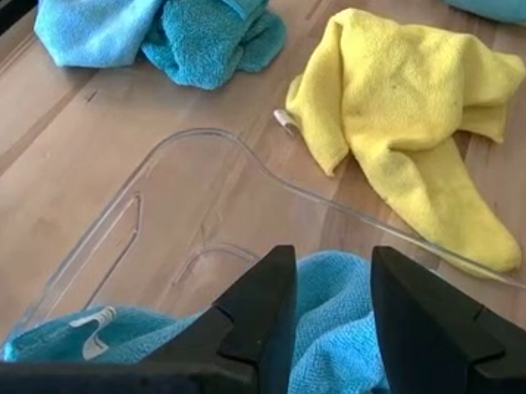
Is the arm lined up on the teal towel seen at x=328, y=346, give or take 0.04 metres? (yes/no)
no
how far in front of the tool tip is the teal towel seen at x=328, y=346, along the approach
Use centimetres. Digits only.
10
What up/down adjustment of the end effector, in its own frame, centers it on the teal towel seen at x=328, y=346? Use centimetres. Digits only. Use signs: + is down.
10
